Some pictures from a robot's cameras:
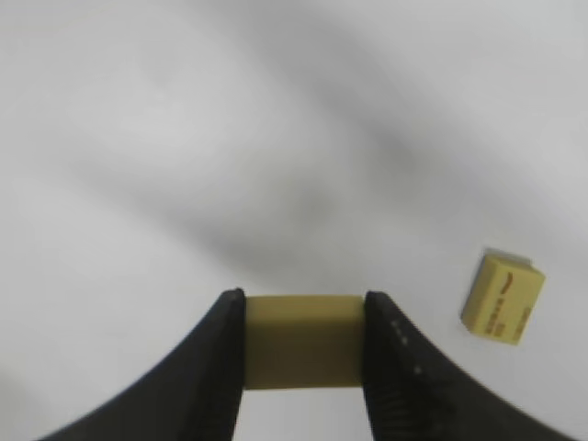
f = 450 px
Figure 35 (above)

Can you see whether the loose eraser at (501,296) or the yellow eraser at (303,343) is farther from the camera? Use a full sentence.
Between the loose eraser at (501,296) and the yellow eraser at (303,343), the one lying at greater depth is the loose eraser.
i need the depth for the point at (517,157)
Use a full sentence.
In this image, the depth of the point at (517,157) is roughly 17.5 cm.
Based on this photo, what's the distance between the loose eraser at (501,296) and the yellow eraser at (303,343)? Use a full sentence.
The straight-line distance between the loose eraser at (501,296) and the yellow eraser at (303,343) is 10.6 cm.
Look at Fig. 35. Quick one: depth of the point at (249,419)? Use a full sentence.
The point at (249,419) lies at roughly 19.9 cm from the camera.
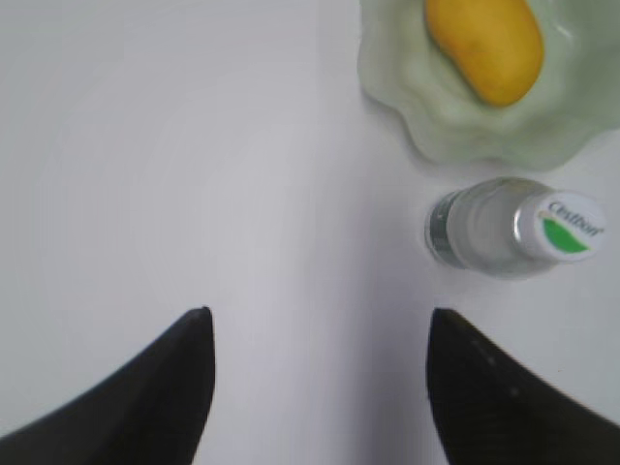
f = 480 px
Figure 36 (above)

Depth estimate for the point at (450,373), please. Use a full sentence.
The camera's distance to the point at (450,373) comes out to 10.3 cm.
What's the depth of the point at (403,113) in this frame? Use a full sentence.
From where the picture was taken, the point at (403,113) is about 34.7 cm away.
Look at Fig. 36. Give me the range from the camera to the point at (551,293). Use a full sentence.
Looking through the camera, the point at (551,293) is about 36.0 cm away.
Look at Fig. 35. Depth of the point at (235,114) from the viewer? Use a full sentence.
The point at (235,114) sits 16.4 cm from the camera.
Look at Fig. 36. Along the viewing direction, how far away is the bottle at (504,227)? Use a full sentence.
Relative to the camera, the bottle at (504,227) sits at a depth of 22.3 cm.
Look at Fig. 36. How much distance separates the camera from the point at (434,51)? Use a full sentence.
From the lens, the point at (434,51) is about 37.0 cm away.
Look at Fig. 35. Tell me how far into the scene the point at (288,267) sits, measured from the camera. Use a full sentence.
The range from the camera to the point at (288,267) is 18.1 cm.
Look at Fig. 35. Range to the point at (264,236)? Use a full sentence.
Relative to the camera, the point at (264,236) sits at a depth of 17.7 cm.
